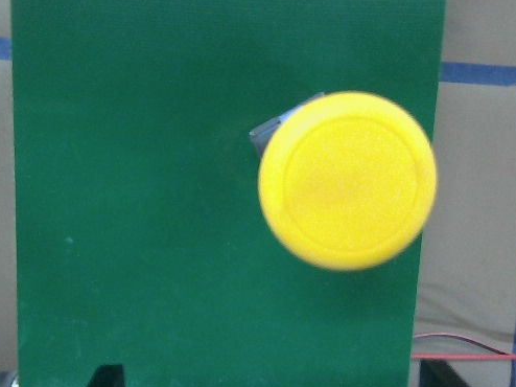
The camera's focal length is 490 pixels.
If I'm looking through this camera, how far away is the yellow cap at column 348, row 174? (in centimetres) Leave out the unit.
13.3
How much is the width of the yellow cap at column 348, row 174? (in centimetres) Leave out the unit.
5.0
